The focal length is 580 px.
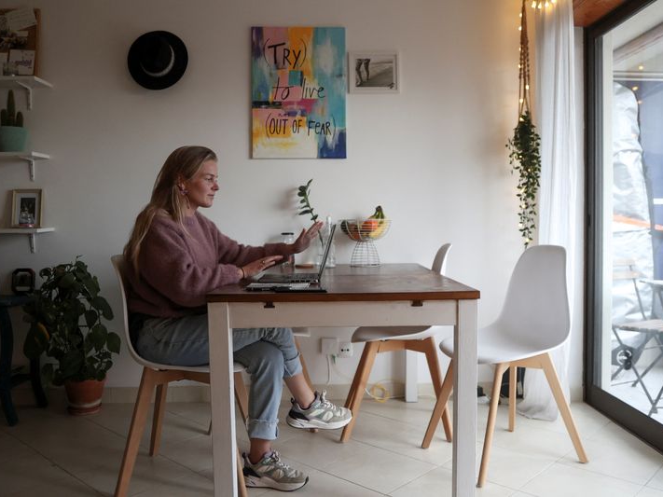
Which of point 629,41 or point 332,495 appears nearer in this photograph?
point 332,495

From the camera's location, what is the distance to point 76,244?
319 cm

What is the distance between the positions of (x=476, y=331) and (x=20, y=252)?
2.58 m

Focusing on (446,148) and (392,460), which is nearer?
(392,460)

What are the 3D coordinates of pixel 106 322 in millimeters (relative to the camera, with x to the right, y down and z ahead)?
(-1238, 406, 3222)

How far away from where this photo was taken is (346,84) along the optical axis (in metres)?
3.11

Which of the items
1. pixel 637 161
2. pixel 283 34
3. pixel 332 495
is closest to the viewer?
pixel 332 495

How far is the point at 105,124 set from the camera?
3149 mm

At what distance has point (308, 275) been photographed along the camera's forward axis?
85.9 inches

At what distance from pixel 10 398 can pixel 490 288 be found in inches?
99.1

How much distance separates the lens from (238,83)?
3125 mm

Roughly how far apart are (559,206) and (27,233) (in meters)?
2.74

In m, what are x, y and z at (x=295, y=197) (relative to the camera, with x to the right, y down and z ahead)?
(-0.20, -0.28, 3.14)

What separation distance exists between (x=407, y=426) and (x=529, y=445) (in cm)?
56

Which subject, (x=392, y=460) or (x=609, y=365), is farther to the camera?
(x=609, y=365)

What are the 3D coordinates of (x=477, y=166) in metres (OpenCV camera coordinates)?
(0.80, -0.45, 3.14)

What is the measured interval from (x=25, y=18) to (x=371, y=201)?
2080 millimetres

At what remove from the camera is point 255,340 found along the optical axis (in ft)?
6.66

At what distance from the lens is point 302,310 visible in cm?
175

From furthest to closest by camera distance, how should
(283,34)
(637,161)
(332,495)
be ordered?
1. (283,34)
2. (637,161)
3. (332,495)

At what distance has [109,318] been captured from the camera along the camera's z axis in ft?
9.36

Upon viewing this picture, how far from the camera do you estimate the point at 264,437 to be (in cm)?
203

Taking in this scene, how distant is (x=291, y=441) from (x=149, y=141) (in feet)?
5.72
